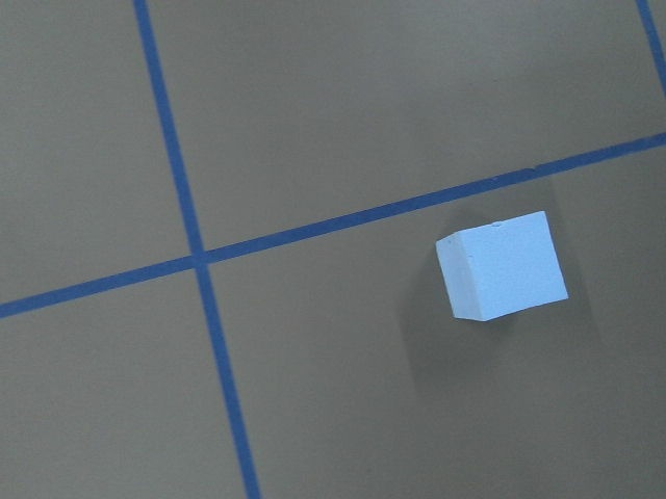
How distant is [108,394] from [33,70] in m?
0.255

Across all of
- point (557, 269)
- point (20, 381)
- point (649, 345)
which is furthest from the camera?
point (649, 345)

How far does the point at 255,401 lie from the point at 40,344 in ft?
0.538

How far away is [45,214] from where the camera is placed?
1.189 feet

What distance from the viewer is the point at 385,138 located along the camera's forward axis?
385mm

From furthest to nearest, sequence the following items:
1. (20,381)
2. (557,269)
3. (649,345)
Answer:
(649,345)
(20,381)
(557,269)

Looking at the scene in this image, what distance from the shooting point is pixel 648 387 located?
383 mm

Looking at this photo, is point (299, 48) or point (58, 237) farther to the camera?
point (299, 48)

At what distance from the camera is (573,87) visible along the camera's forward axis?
399mm

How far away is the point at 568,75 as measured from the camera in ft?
1.310

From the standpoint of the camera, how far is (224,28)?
0.383 metres

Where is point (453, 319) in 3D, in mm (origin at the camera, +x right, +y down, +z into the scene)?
(94, 53, 377)

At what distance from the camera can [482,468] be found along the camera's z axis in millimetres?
369

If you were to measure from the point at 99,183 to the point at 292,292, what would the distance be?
0.169 metres

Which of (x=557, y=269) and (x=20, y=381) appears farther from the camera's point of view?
(x=20, y=381)

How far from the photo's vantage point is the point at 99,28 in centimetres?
37.6

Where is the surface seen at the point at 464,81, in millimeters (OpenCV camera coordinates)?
(107, -138, 393)

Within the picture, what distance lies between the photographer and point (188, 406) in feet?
1.176

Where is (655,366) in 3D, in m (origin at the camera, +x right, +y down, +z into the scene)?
(0.257, 0.092, 0.384)

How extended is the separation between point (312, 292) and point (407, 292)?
7.4 centimetres

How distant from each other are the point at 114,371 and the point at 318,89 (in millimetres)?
266

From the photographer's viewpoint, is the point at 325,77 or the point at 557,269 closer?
the point at 557,269

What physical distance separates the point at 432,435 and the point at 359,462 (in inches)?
2.32
